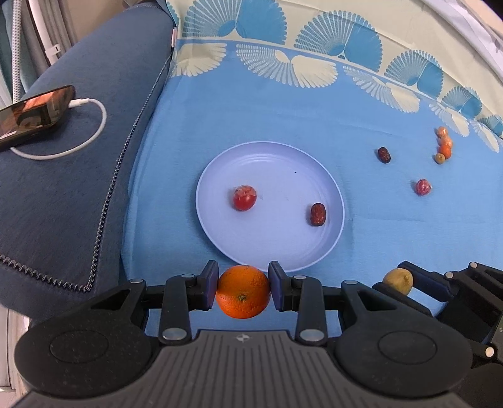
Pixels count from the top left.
Scanning the photo from top to bottom, do you reach the small orange at (x=243, y=293) before the dark red date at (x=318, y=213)?
A) no B) yes
A
If the camera focused exactly on the red fruit at (x=245, y=194), would the small orange at (x=243, y=293) be blurred because it lies behind the focus or in front of the focus?
A) in front of the focus B) behind the focus
A
